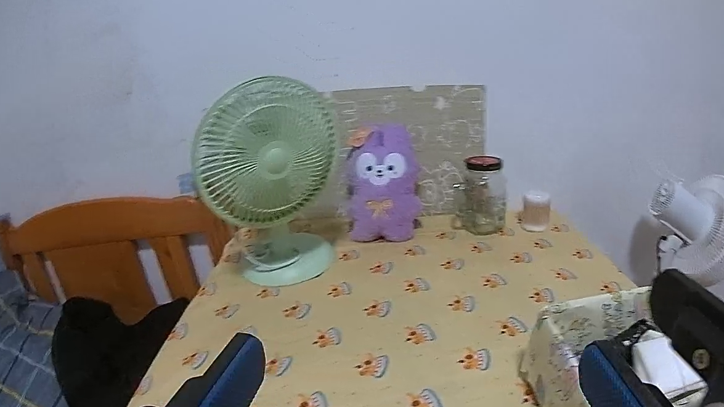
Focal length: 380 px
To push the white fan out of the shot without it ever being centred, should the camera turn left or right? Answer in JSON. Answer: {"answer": "left"}
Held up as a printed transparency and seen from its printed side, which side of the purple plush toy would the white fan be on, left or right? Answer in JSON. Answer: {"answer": "right"}
